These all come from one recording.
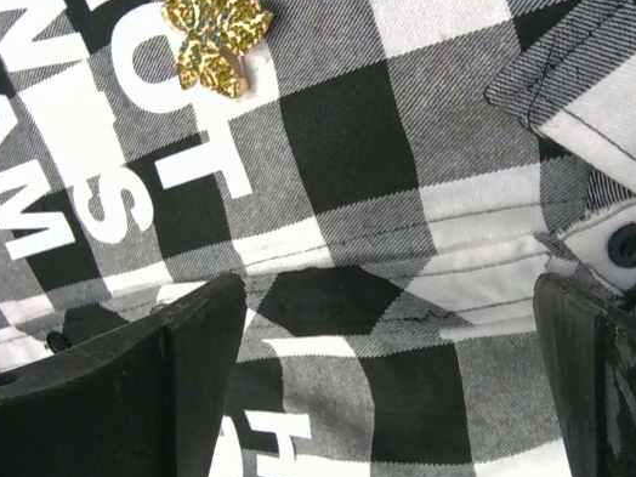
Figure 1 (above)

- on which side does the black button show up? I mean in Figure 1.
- right
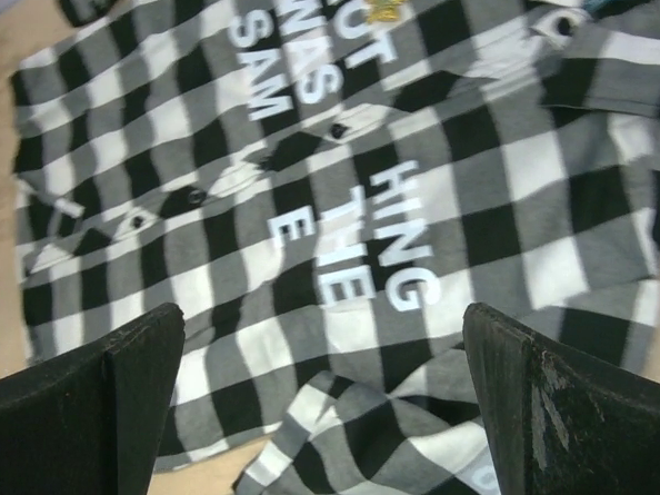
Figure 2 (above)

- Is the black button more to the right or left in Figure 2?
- right
